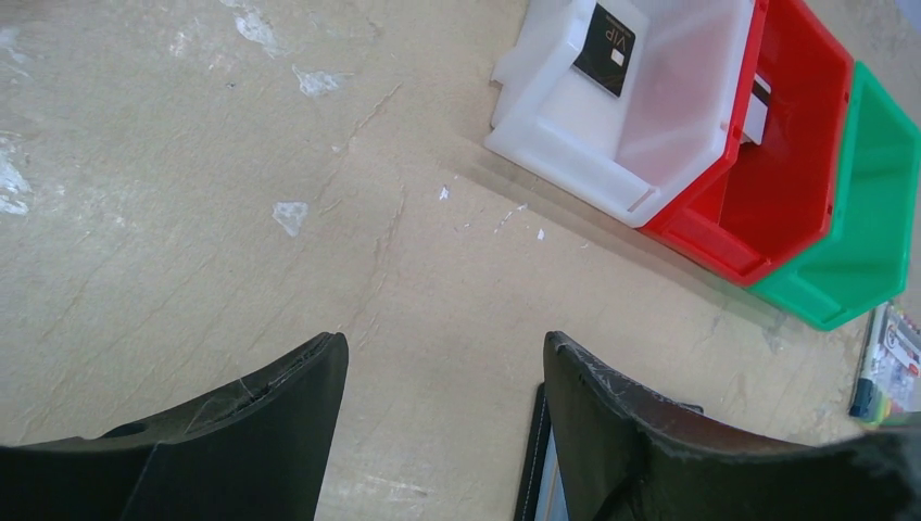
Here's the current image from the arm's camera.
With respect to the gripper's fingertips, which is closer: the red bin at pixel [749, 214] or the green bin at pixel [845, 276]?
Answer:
red bin
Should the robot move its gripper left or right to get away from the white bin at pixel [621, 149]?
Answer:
left
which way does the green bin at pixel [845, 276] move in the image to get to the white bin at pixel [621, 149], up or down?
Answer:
up
